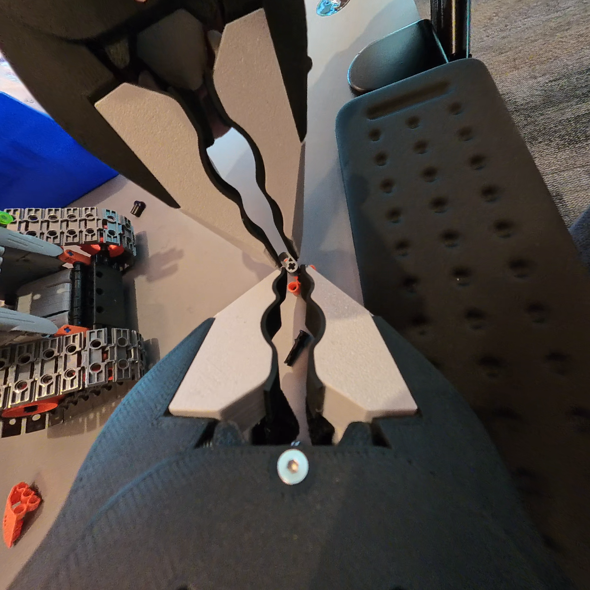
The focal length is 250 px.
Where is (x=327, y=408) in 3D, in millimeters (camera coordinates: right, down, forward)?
(9, 32, 70)

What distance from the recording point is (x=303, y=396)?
153 mm

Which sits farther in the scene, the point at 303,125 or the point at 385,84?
the point at 385,84

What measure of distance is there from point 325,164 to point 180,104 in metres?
0.132

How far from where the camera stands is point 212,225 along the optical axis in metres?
0.118

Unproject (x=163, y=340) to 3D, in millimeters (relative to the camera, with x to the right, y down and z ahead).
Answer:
(-107, 37, 202)

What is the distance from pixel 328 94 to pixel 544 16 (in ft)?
5.246

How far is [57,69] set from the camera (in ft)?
0.247

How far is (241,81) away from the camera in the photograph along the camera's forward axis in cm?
8.8

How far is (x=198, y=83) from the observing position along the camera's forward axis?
106mm

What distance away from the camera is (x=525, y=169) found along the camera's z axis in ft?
0.423

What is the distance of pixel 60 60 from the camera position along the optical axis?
2.93 inches

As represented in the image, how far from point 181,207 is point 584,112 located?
56.34 inches

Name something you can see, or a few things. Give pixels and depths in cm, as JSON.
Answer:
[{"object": "blue bin", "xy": [38, 153], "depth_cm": 24.6}, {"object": "grey-tracked vehicle model", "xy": [80, 319], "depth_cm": 18.2}, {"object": "perforated black chair seat", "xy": [463, 223], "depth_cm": 13.1}]

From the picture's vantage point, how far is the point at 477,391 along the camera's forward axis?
0.358 ft

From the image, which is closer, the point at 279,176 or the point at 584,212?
the point at 279,176

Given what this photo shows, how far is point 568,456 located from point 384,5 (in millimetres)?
350

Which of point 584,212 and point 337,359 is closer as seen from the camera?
point 337,359
